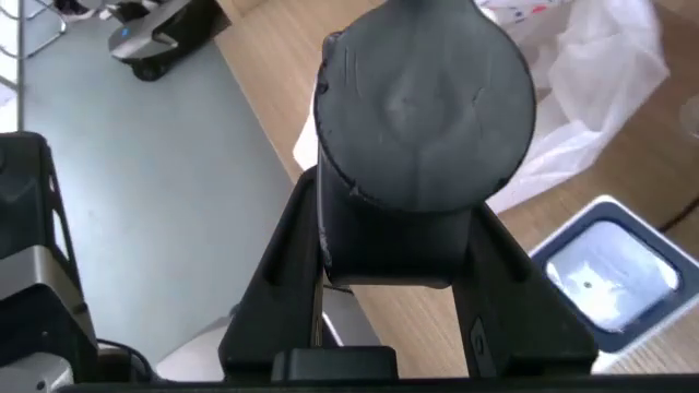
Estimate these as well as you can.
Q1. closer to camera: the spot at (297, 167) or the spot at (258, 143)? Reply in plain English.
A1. The nearer one is the spot at (297, 167).

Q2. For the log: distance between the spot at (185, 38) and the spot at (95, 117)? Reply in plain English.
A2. Around 702 millimetres, point to point.

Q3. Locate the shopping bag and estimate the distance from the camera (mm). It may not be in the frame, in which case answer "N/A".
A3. (612, 66), 321 millimetres

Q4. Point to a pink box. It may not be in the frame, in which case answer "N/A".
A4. N/A

